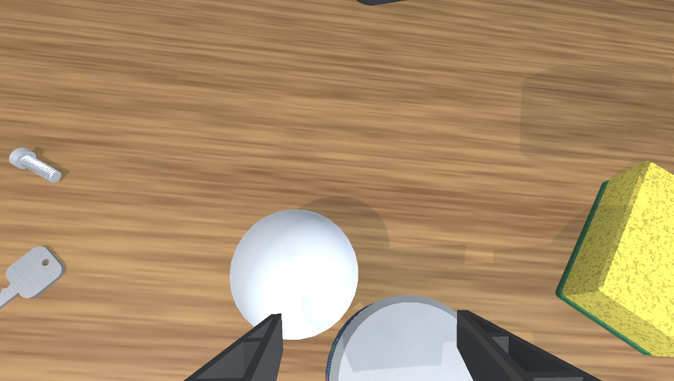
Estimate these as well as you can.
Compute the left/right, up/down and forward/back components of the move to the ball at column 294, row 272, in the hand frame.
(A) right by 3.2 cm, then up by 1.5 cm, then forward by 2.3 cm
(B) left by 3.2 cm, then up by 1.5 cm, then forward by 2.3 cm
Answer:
B
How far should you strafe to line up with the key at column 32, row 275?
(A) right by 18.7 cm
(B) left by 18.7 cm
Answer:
B
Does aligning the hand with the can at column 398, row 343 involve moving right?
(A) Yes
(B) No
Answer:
A
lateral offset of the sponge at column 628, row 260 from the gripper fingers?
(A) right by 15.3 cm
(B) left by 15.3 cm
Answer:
A
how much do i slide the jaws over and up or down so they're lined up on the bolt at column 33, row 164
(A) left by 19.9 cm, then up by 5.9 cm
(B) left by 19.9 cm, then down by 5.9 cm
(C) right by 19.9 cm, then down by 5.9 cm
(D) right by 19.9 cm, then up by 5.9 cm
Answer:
A
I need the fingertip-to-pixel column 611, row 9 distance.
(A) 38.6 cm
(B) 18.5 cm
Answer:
A
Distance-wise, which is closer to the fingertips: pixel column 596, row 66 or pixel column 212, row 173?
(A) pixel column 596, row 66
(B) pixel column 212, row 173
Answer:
B
